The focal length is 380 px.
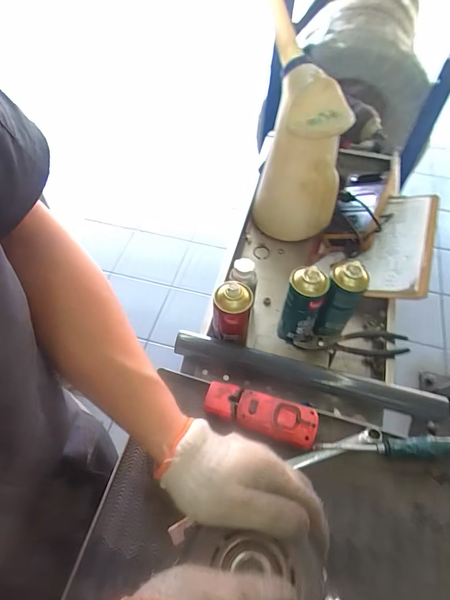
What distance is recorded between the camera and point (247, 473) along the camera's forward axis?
0.30m

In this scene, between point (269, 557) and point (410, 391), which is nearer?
point (269, 557)

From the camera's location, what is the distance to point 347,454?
20.64 inches

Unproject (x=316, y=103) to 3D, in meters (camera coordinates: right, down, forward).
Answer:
(0.168, -0.359, 0.722)

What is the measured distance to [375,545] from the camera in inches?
18.06

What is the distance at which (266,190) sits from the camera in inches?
33.40

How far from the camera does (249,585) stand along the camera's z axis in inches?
9.95

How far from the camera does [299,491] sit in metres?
0.32

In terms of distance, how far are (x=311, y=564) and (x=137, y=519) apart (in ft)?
0.85

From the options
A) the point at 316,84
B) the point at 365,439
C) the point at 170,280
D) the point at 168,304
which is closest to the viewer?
the point at 365,439

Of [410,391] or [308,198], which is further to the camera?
[308,198]

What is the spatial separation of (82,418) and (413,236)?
0.72 metres

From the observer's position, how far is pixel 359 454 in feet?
1.72

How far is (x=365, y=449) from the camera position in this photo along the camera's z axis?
1.705ft

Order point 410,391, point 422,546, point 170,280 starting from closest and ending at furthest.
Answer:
point 422,546, point 410,391, point 170,280

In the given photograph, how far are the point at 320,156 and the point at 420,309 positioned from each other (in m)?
1.13

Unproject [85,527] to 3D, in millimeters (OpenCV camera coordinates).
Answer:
(-175, 286, 453)

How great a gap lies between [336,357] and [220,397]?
0.30m

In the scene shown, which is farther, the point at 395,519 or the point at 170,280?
the point at 170,280

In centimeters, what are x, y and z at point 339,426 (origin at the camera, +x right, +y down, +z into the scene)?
(16.6, 18.4, 54.3)

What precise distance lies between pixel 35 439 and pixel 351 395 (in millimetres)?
508

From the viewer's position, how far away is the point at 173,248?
197.9 centimetres

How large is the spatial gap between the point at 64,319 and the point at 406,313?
5.237 ft
